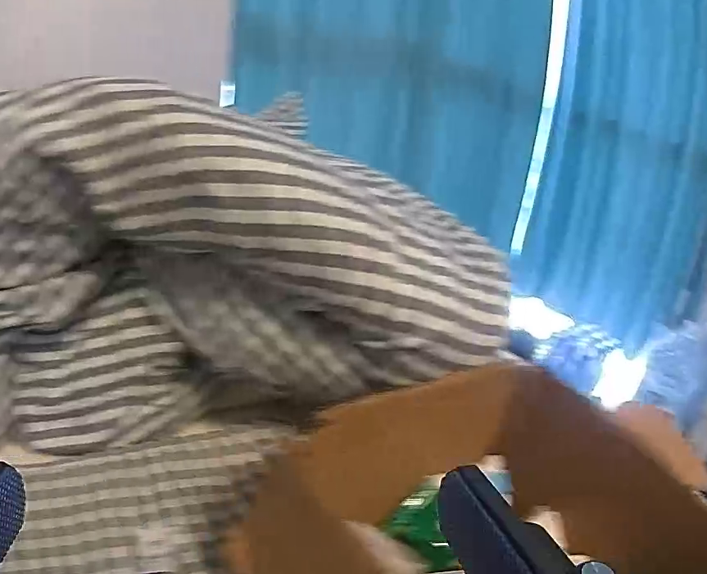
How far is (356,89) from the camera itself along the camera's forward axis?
1593 mm

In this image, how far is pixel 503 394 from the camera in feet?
1.433

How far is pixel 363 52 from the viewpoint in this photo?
1.546 m

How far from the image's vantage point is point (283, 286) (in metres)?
0.379

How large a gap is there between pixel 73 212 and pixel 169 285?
0.107m

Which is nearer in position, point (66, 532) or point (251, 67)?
point (66, 532)

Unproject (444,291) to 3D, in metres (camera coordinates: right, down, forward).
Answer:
(0.073, 0.003, 0.398)

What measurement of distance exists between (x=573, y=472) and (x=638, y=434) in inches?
2.87

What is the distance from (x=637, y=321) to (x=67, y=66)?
230.6 cm

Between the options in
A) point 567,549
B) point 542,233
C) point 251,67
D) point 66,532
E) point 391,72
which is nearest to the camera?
point 66,532

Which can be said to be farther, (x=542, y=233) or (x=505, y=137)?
(x=542, y=233)

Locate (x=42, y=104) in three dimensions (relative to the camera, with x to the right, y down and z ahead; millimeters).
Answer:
(-221, -142, 306)

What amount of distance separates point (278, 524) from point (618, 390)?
1.938 m

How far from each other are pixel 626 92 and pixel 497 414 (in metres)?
2.091

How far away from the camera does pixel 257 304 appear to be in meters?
0.403

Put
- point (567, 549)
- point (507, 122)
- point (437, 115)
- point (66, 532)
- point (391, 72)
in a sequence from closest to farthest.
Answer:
point (66, 532) → point (567, 549) → point (391, 72) → point (437, 115) → point (507, 122)

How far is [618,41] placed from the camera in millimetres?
1875

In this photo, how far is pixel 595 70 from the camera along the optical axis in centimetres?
200.0

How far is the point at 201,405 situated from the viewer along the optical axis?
481 mm

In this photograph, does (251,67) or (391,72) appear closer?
(251,67)

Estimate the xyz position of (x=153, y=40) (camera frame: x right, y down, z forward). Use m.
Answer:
(-0.467, -0.637, 1.100)

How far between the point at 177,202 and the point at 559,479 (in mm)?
395

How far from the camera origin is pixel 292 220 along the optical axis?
0.350 metres
